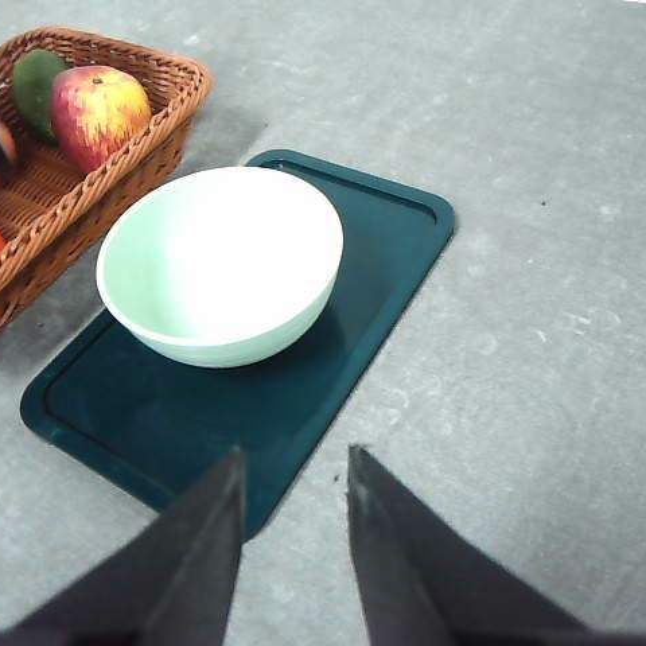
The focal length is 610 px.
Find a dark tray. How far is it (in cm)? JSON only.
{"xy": [143, 417], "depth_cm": 33.8}
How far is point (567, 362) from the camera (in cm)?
33.7
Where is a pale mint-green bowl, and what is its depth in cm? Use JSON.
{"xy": [218, 268], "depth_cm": 37.1}
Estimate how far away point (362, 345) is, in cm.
34.9
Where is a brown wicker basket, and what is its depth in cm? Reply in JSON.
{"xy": [54, 209], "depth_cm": 36.6}
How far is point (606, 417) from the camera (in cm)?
31.5
